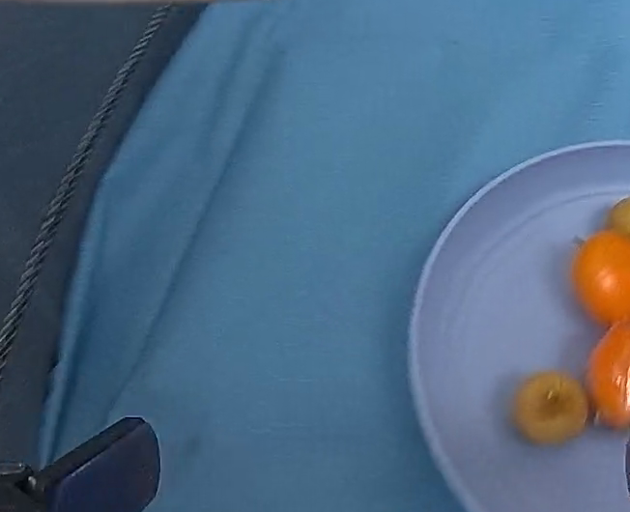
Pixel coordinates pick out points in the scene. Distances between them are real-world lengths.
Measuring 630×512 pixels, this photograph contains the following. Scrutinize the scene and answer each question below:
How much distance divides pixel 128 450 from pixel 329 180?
21.2 cm

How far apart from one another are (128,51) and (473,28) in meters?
0.180

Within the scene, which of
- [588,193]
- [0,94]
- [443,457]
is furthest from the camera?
[588,193]

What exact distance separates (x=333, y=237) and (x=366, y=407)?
0.256 ft

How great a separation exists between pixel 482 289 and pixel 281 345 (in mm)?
81

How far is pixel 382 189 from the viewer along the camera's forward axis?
12.36 inches

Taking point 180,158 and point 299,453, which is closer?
point 299,453

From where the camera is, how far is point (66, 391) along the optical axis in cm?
28.1

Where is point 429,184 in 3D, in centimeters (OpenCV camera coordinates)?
(5.0, -3.1, 31.2)

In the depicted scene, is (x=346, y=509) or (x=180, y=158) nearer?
(x=346, y=509)

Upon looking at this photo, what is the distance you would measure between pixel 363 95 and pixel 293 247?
0.093m

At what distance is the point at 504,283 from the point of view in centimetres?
27.2

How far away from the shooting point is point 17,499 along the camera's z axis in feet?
0.289

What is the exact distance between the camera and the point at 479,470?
23.0cm

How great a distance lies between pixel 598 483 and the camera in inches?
9.06

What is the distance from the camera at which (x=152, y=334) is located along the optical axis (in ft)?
0.948

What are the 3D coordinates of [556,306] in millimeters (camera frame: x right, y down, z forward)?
(93, 20, 268)

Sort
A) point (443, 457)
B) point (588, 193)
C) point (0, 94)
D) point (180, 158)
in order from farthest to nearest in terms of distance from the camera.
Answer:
point (180, 158) > point (588, 193) > point (0, 94) > point (443, 457)

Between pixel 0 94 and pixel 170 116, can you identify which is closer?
pixel 0 94

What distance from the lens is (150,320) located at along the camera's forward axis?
0.293 m

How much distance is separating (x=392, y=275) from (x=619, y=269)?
90 millimetres

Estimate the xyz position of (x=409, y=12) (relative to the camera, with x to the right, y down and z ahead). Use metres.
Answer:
(0.050, -0.135, 0.379)

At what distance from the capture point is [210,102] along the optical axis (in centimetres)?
35.7
